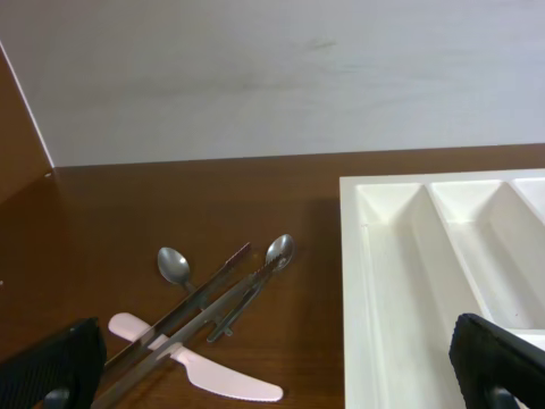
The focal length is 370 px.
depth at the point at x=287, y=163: 59.2 cm
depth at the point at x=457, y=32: 49.3 cm
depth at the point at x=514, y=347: 7.2 cm
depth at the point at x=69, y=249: 45.1 cm
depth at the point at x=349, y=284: 28.0 cm
